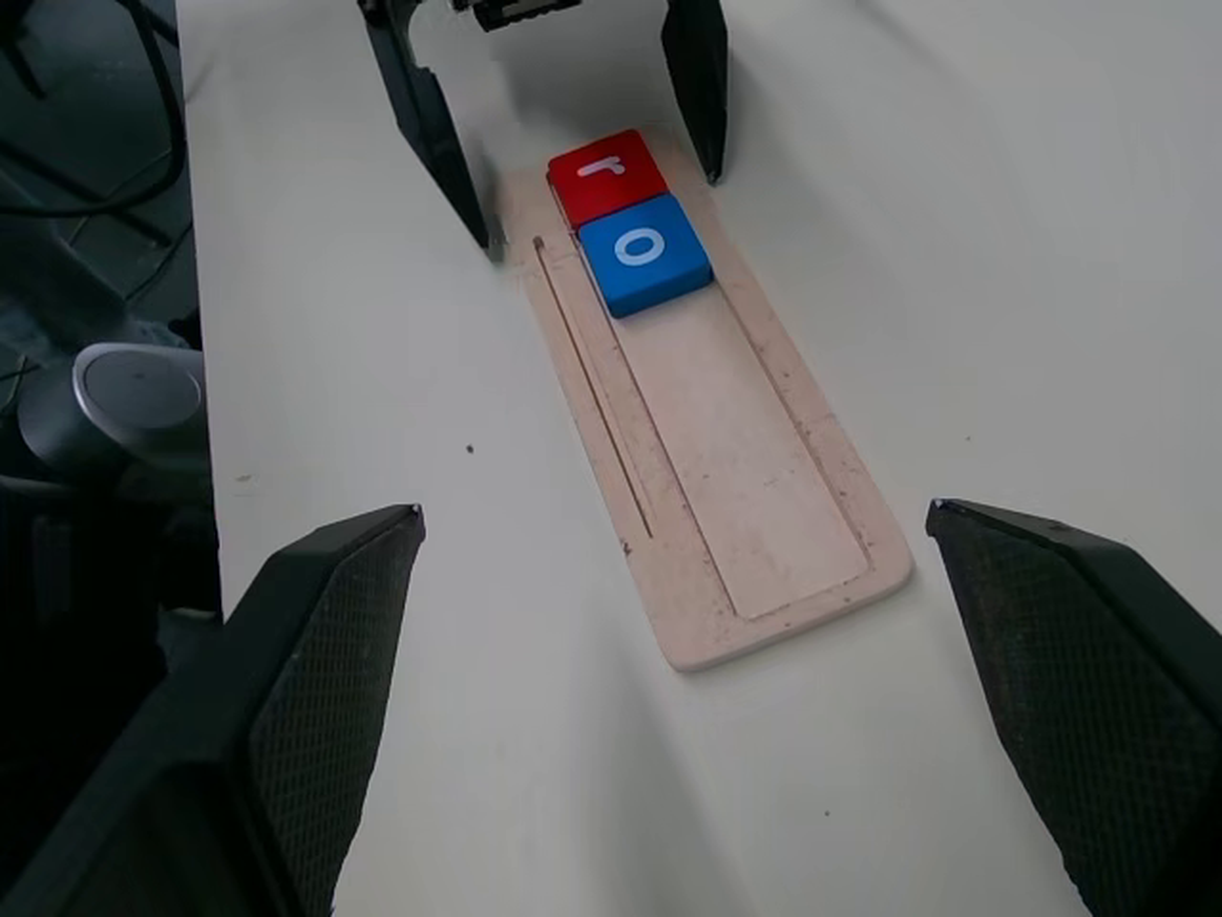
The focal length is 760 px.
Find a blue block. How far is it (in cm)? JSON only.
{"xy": [646, 256], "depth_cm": 21.4}
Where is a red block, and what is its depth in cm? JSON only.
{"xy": [608, 176], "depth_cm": 23.3}
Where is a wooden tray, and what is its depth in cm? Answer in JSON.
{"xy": [757, 530], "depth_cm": 17.6}
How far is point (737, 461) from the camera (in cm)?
18.5
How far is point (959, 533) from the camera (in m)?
0.097
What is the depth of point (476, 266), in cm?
23.9
